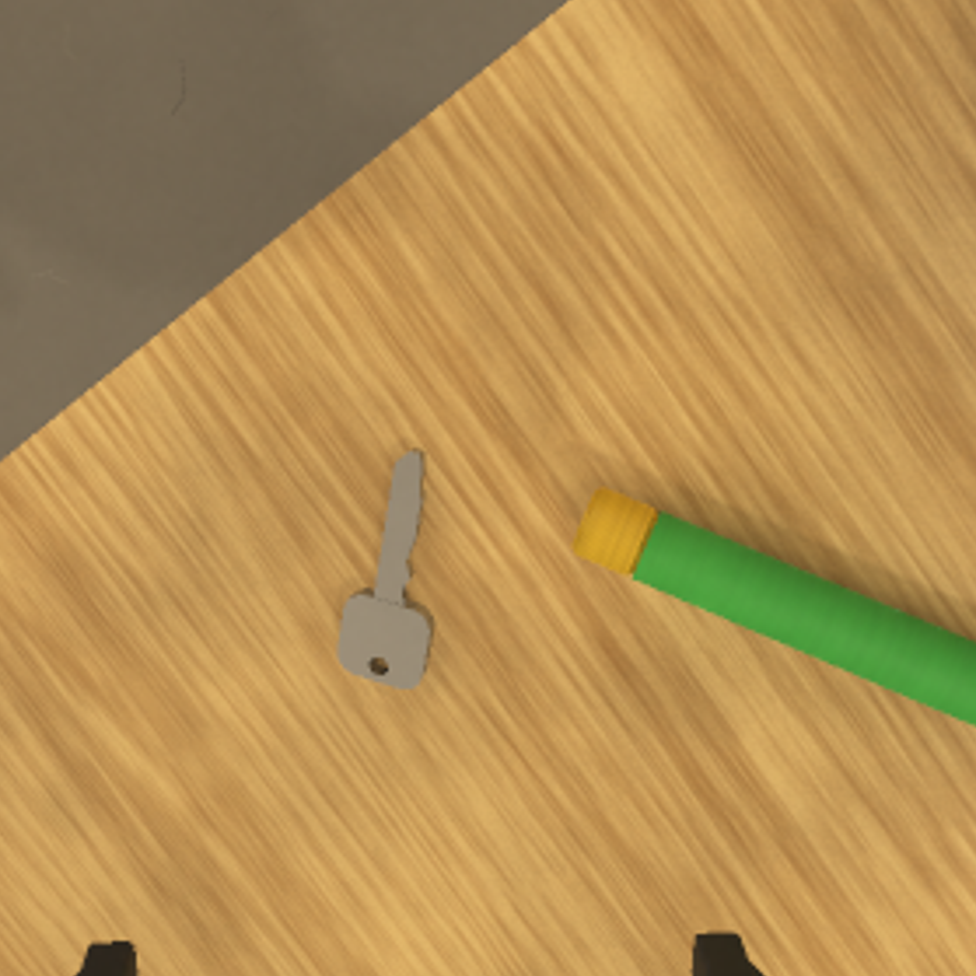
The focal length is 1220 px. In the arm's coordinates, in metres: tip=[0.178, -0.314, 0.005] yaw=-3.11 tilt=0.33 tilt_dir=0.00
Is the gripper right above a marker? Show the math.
Marker: at (890, 648)
Where the gripper would land: (546, 678)
Gap right in the image: about 0.059 m
Gap up in the image: about 0.022 m
Image right, in the arm's axes = (cos(yaw), sin(yaw)) = (cos(-3.11), sin(-3.11)) = (-1.000, -0.032)
Image up, in the arm's axes = (-sin(yaw), cos(yaw)) = (0.032, -1.000)
Move = gap right * image right + gap up * image up = 0.059 * (-1.000, -0.032) + 0.022 * (0.032, -1.000) = (-0.058, -0.024) m
Goal = tip + move = (0.178, -0.314) + (-0.058, -0.024) = (0.120, -0.338) m
Length of the move = sqrt((-0.058)^2 + (-0.024)^2) = 0.063 m
Lined up (within 0.02 m)? 0.063 >= 0.02, so no
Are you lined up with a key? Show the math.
Key: at (386, 603)
Where the gripper would land: (546, 678)
Gap right in the image: about -0.032 m
Gap up in the image: about 0.014 m
Image right, in the arm's axes = (cos(yaw), sin(yaw)) = (cos(-3.11), sin(-3.11)) = (-1.000, -0.032)
Image up, in the arm's axes = (-sin(yaw), cos(yaw)) = (0.032, -1.000)
Move = gap right * image right + gap up * image up = -0.032 * (-1.000, -0.032) + 0.014 * (0.032, -1.000) = (0.032, -0.013) m
Goal = tip + move = (0.178, -0.314) + (0.032, -0.013) = (0.210, -0.327) m
Length of the move = sqrt(0.032^2 + (-0.013)^2) = 0.035 m
Lined up (within 0.02 m)? 0.035 >= 0.02, so no
